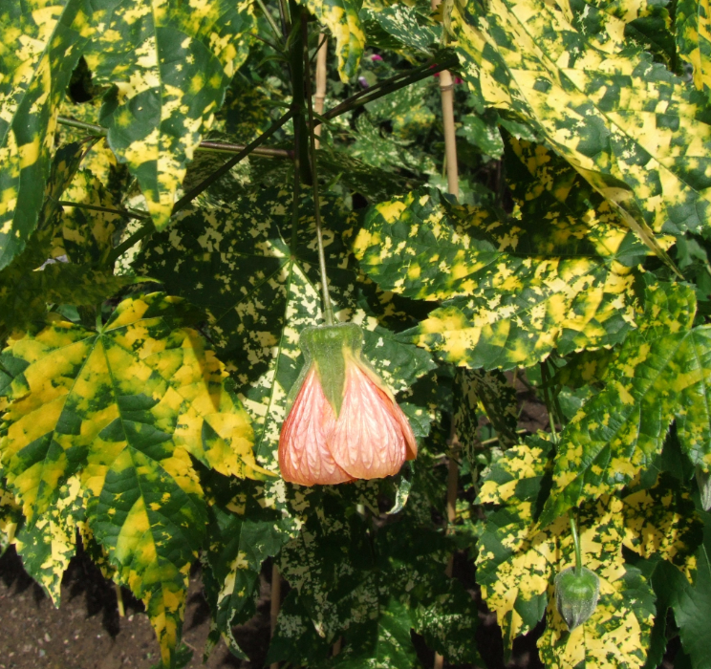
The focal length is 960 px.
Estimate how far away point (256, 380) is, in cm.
25.9
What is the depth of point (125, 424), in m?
0.242
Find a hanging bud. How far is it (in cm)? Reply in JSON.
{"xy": [342, 415], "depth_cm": 23.8}
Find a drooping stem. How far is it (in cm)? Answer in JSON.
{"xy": [315, 179], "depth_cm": 26.1}
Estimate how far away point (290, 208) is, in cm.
27.3
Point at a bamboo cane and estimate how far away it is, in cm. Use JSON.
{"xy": [320, 83], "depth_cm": 37.5}
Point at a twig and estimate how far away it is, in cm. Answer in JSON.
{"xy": [200, 147], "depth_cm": 29.1}
